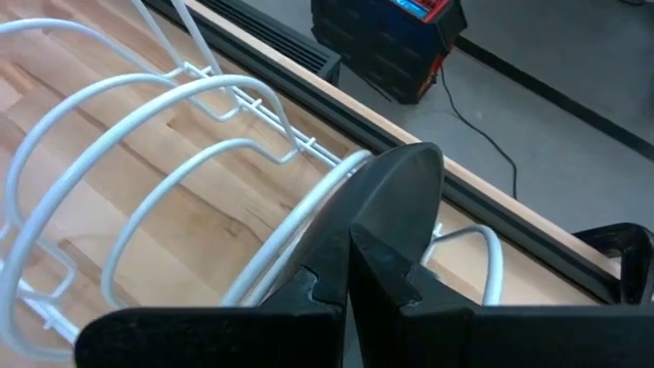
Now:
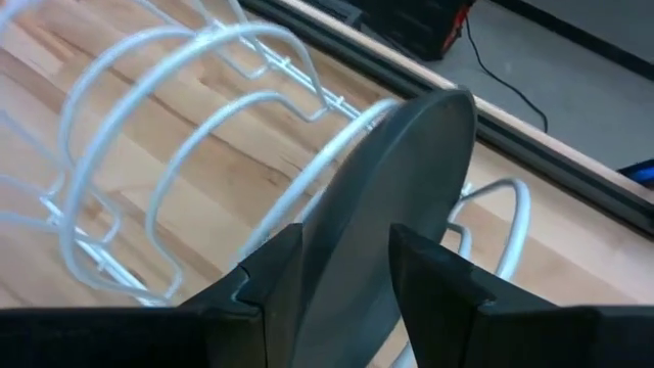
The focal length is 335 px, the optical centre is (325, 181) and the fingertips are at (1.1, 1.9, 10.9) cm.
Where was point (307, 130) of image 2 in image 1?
[275, 173]
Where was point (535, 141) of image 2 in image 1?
[500, 204]
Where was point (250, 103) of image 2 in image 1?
[222, 150]
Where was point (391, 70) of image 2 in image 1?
[362, 123]
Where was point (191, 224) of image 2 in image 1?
[148, 280]
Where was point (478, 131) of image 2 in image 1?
[444, 191]
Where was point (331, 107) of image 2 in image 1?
[302, 149]
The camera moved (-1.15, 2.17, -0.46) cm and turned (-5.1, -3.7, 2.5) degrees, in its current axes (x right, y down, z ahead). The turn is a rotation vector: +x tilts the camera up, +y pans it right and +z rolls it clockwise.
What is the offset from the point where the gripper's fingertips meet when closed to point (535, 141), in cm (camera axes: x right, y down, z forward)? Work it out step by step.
Match in image 1: (500, 204)
Lens distortion: small
Corrected for the turn = (500, 204) rotated by (5.1, 3.7, -2.5) degrees = (529, 166)
Disparity in y = 166 − 141 = 25 px
Pixels from centre = 166 − 181 = -15 px
Depth = (focal length × move down − pixels from centre × move ahead) / disparity = (335 × 2.17 − (-15) × (-0.46)) / 25 = (726.95 − 6.9) / 25 = 720.05 / 25 = 28.8 cm
Right of the camera ≈ 18.3 cm
Down from the camera ≈ -3.4 cm
From the fingertips = (right, down, depth) − fingertips = (18.3, -3.4, 28.8) − (1.1, 1.9, 10.9) = (17.2, -5.3, 17.9) cm
Would the fingertips close on that exact spot? no
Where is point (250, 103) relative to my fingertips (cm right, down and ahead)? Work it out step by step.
Match in image 1: (222, 150)
Lens distortion: small
Corrected for the turn = (222, 150) rotated by (5.1, 3.7, -2.5) degrees = (242, 124)
Disparity in y = 124 − 103 = 21 px
Pixels from centre = 124 − 181 = -57 px
Depth = (focal length × move down − pixels from centre × move ahead) / disparity = (335 × 2.17 − (-57) × (-0.46)) / 21 = (726.95 − 26.22) / 21 = 700.73 / 21 = 33.4 cm
Right of the camera = (x − centre x) × depth / focal length = (250 − 325) × 33.4 / 335 = -7.5 cm
Down from the camera = (y − centre y) × depth / focal length = (103 − 181) × 33.4 / 335 = -7.8 cm
From the fingertips = (right, down, depth) − fingertips = (-7.5, -7.8, 33.4) − (1.1, 1.9, 10.9) = (-8.6, -9.7, 22.5) cm
Would the fingertips close on that exact spot? no
